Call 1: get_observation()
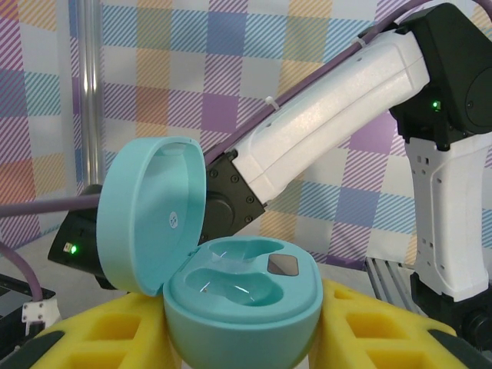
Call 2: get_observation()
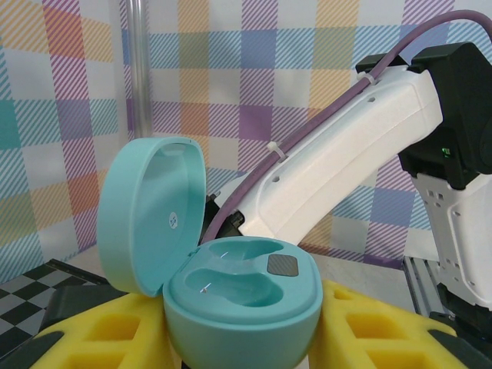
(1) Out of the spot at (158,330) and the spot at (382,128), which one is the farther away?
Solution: the spot at (382,128)
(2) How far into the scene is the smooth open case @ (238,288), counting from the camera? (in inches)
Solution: 3.0 in
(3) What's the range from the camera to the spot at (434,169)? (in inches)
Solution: 11.6 in
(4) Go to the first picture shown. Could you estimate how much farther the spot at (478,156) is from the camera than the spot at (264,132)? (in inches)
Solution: 1.6 in
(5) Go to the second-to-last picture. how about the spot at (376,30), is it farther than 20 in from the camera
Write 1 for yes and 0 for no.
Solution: 0
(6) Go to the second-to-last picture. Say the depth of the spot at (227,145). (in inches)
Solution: 10.3 in
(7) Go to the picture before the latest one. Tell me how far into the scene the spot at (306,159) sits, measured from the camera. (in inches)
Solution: 9.8 in
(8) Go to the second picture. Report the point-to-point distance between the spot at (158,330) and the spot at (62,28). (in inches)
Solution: 29.6 in
